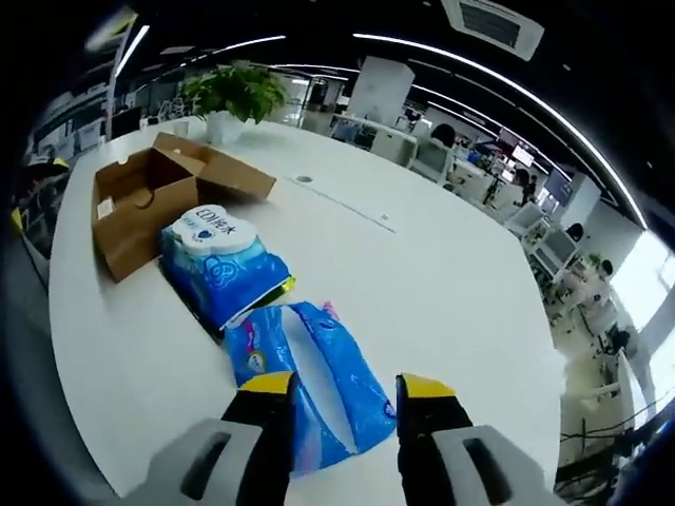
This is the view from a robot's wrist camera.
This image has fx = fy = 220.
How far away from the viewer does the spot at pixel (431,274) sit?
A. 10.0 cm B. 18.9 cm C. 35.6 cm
C. 35.6 cm
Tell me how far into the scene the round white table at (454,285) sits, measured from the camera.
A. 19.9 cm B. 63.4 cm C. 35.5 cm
C. 35.5 cm
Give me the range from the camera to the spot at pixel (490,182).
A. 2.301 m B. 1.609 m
A. 2.301 m
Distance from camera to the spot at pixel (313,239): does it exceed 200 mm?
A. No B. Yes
B. Yes
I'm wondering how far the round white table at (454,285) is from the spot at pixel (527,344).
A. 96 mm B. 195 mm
B. 195 mm
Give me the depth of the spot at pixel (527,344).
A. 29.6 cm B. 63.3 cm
A. 29.6 cm
